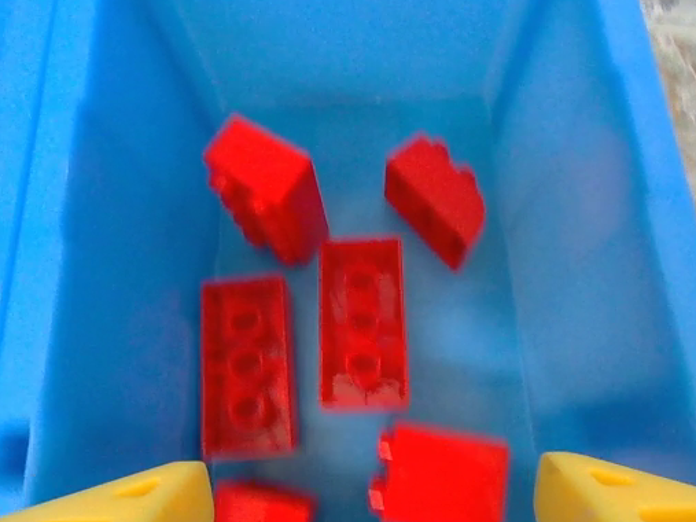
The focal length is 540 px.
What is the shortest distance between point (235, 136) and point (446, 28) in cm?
9.4

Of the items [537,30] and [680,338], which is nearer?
[680,338]

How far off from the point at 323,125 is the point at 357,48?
0.044 metres

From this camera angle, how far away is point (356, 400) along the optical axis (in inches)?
7.66

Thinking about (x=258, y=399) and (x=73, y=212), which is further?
(x=258, y=399)

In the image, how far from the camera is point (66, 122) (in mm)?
132

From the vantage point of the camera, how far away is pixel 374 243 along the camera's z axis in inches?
8.13

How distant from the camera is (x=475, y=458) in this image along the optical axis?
0.563ft

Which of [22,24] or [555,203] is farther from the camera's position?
[555,203]

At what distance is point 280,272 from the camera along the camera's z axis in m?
0.230

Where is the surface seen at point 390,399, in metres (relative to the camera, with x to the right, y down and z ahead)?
(0.015, 0.050, 0.192)

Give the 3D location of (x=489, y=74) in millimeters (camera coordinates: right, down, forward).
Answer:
(61, -80, 231)

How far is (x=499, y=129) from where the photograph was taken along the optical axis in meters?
0.232

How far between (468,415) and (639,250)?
0.354ft

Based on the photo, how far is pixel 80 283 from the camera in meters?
0.126

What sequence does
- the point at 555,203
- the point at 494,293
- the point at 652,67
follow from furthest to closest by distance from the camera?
1. the point at 494,293
2. the point at 555,203
3. the point at 652,67

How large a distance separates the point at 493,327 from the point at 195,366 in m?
0.118

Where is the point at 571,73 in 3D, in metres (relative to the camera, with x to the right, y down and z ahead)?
(0.066, -0.055, 0.156)

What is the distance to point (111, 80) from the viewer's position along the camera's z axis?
149 mm

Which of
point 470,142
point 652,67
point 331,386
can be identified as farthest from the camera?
point 470,142

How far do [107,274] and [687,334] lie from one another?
13.6cm

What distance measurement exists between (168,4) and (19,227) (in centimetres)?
10.5

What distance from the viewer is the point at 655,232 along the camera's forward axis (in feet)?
0.379
